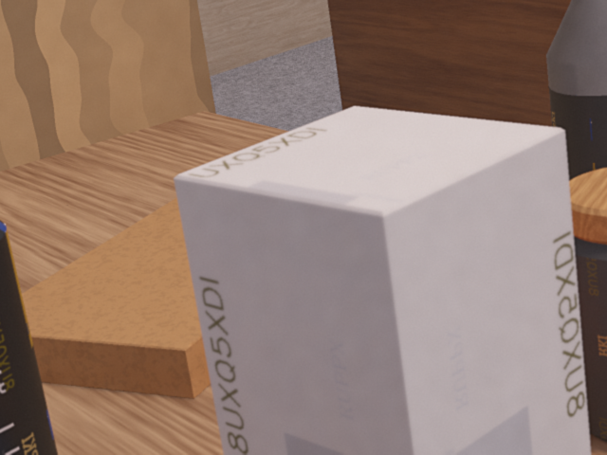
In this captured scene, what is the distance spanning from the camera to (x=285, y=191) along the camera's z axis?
320mm

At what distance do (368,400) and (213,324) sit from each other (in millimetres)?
55

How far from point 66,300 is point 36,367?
17.2 cm

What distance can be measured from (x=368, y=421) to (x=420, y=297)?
0.036m

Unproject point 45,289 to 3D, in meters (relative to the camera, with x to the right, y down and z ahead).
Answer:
(-0.150, 0.036, 0.782)

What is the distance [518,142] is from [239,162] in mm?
72

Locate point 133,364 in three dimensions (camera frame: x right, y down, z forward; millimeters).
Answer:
(-87, 70, 690)

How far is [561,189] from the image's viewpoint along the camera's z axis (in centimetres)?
34.0

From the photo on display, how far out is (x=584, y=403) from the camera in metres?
0.362

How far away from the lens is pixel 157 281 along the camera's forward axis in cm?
76.8

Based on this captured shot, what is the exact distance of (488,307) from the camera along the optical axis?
326 mm

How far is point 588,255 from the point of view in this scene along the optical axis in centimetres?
54.7

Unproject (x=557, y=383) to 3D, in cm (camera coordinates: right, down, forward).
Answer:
(6.7, 4.1, 35.1)

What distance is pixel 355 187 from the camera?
315 mm

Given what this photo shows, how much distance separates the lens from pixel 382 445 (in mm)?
321

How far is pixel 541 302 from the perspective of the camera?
0.341 m
